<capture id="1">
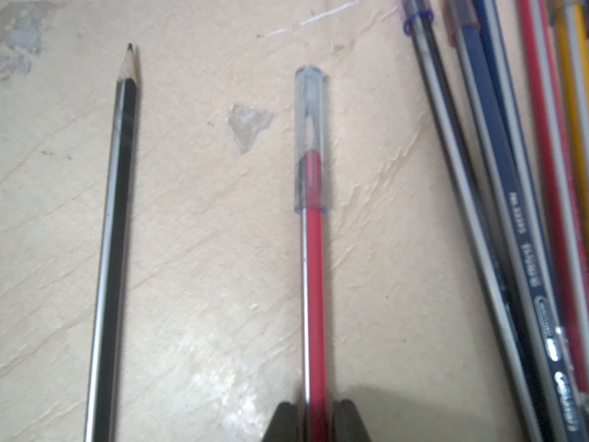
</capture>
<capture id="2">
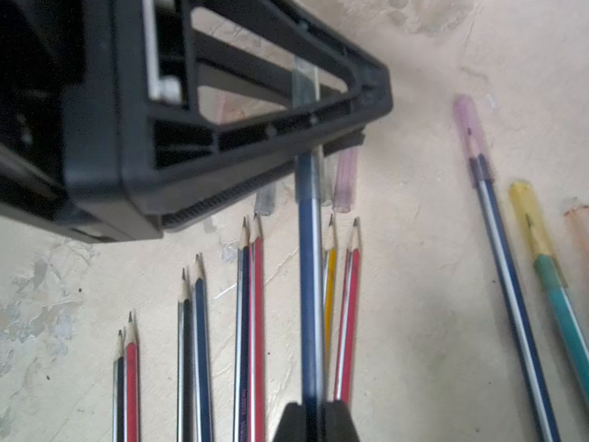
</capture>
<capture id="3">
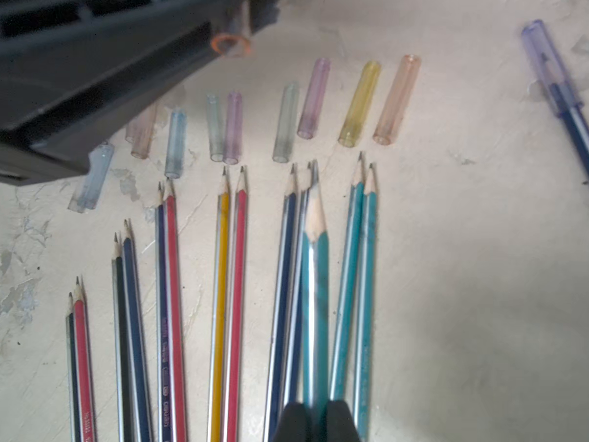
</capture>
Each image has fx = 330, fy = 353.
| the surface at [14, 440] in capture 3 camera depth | 0.246 m |
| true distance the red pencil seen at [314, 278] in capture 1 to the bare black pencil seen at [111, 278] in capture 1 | 0.069 m |
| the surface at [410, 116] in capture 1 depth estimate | 0.113 m |
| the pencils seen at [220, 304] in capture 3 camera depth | 0.196 m |
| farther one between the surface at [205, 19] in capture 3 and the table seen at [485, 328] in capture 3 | the table seen at [485, 328] in capture 3 |
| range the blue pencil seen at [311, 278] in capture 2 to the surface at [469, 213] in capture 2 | 0.105 m |
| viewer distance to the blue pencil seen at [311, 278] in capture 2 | 0.095 m |
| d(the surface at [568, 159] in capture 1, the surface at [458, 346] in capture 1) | 0.063 m |
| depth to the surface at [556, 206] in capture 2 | 0.145 m |
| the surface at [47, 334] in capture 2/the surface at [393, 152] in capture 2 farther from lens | the surface at [47, 334] in capture 2 |
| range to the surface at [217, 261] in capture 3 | 0.203 m |
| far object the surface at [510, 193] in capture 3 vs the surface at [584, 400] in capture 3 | the surface at [510, 193] in capture 3 |
